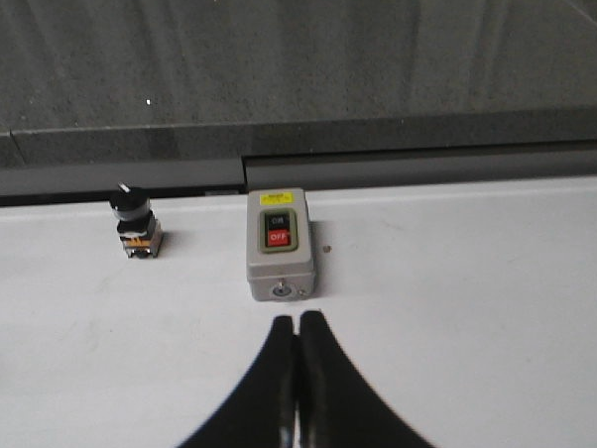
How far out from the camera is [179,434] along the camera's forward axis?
35.4 cm

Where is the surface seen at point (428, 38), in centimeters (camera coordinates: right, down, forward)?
(16.3, -23.2, 61.1)

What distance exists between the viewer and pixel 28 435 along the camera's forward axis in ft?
1.17

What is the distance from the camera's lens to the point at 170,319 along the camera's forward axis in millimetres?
427

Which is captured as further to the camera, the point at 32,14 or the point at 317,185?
the point at 32,14

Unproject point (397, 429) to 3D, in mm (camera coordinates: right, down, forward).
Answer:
(14, 29, 70)

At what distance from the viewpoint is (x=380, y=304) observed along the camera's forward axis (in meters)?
0.43

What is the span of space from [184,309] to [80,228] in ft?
0.55

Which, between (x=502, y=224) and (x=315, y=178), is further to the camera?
(x=315, y=178)

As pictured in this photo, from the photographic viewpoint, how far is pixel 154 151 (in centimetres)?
49.7

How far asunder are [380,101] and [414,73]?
0.07 m

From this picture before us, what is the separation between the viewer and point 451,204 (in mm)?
523

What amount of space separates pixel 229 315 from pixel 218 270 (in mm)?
55

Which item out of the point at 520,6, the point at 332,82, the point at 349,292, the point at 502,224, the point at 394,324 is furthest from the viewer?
the point at 520,6

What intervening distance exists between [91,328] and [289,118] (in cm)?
26.4

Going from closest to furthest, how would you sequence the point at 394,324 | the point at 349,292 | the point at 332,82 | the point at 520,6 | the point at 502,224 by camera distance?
the point at 394,324, the point at 349,292, the point at 502,224, the point at 332,82, the point at 520,6

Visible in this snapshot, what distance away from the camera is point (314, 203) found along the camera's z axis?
0.53 metres

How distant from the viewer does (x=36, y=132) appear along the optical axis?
18.82 inches

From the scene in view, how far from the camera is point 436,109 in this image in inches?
19.16

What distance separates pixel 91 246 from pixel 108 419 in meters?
0.19

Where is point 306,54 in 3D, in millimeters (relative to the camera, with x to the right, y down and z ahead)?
(10, -206, 589)

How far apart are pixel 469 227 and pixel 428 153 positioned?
9.4 cm
